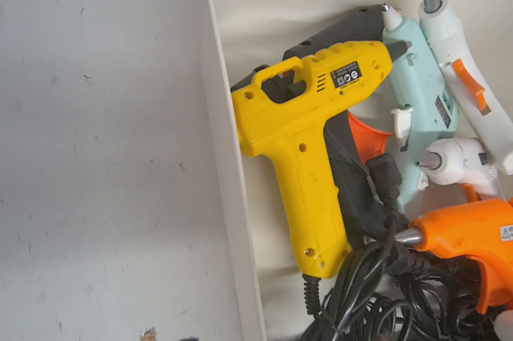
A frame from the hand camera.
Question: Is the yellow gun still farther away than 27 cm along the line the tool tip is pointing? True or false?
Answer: False

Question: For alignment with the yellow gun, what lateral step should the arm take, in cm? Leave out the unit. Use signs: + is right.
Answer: 5.5

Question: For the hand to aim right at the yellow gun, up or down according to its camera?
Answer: up

